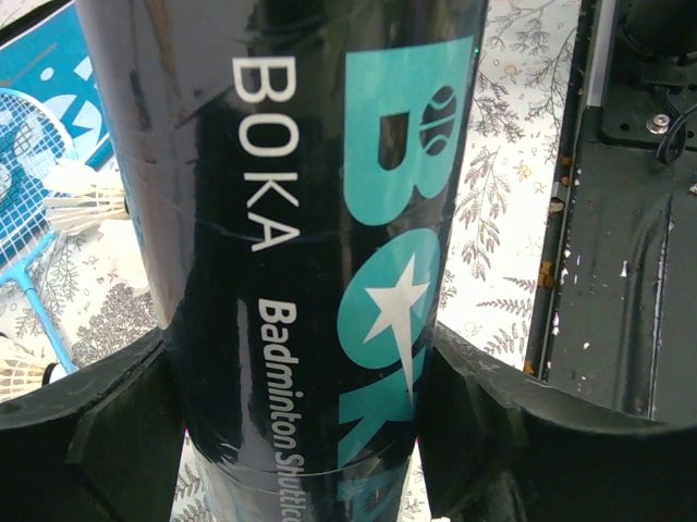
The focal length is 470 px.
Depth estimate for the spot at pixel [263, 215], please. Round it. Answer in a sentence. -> From the viewpoint of this photo, the spot at pixel [263, 215] is 3 inches away.
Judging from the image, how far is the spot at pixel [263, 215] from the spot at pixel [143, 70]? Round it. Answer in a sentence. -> A string stretched from the spot at pixel [263, 215] to the spot at pixel [143, 70] would measure 1 inch.
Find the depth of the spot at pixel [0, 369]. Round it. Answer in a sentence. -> The distance between the lens and the spot at pixel [0, 369] is 13 inches.
